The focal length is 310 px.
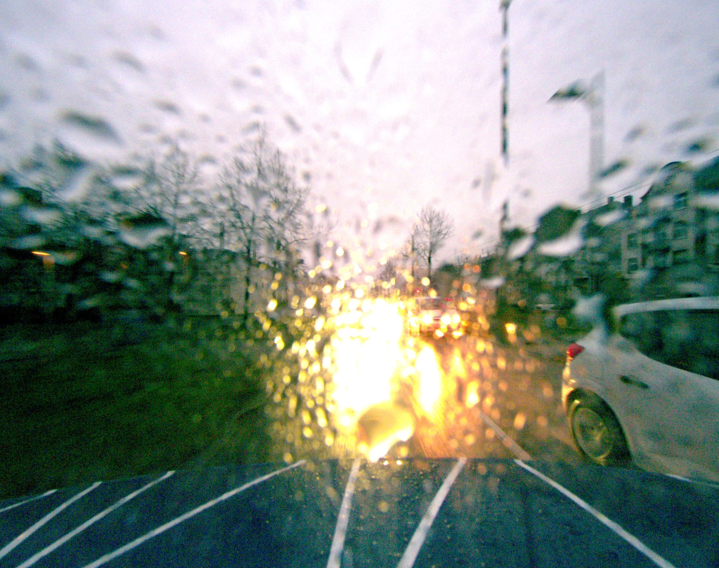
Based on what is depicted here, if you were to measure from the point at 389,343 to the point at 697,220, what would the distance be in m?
44.8

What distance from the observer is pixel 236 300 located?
3048 centimetres

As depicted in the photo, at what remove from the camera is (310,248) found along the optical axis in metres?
20.9

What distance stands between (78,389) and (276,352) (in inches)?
195

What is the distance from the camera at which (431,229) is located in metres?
26.0

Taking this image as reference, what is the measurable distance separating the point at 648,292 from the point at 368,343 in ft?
151

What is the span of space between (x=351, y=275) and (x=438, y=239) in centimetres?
1432

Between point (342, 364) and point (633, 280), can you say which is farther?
point (633, 280)

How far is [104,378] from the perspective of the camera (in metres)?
6.21

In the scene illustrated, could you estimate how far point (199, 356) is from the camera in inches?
350

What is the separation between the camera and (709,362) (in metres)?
1.95

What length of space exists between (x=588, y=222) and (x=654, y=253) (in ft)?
62.6

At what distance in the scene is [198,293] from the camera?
29539 mm

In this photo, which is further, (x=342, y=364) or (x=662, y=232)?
(x=662, y=232)

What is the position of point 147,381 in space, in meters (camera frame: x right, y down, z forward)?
(-4.19, 1.94, 6.02)

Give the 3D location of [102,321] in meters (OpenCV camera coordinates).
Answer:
(-16.71, 2.47, 20.10)

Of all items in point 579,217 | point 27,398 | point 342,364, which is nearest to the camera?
point 27,398

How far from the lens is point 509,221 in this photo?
11926 mm

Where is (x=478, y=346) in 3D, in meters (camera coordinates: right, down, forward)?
(3.95, 2.10, 10.33)

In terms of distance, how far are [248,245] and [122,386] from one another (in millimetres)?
11200

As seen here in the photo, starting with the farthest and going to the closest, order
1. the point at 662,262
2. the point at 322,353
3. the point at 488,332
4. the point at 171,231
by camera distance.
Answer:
the point at 662,262 → the point at 171,231 → the point at 488,332 → the point at 322,353

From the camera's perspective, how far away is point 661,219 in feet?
127

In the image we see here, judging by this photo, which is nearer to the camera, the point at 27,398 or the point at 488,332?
the point at 27,398
